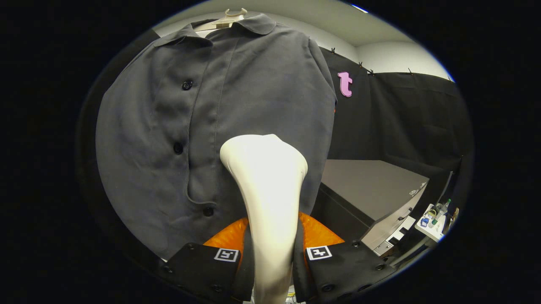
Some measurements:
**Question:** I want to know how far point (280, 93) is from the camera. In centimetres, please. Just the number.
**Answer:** 18.6

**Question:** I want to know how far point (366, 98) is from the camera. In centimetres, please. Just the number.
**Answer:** 103.3

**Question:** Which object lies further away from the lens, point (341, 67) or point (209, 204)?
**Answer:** point (341, 67)

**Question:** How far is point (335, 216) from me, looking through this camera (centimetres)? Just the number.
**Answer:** 20.3

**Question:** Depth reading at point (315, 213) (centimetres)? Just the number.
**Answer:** 25.7

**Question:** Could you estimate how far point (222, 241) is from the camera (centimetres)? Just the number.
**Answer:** 7.9

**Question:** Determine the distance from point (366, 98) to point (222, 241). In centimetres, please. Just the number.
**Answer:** 154.7

